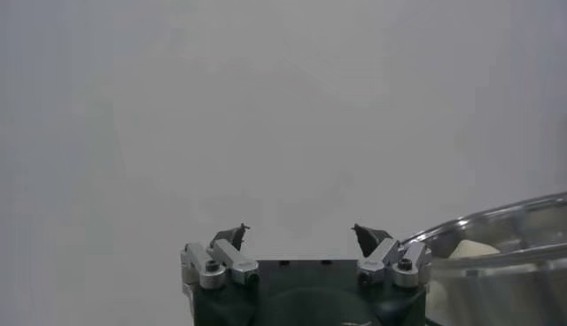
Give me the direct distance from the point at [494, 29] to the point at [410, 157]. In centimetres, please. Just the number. 44.4
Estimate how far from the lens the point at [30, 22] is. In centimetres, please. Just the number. 58.1
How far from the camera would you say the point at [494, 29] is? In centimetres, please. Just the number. 78.1
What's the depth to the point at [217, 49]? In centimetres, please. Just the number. 64.1
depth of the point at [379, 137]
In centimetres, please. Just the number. 69.7
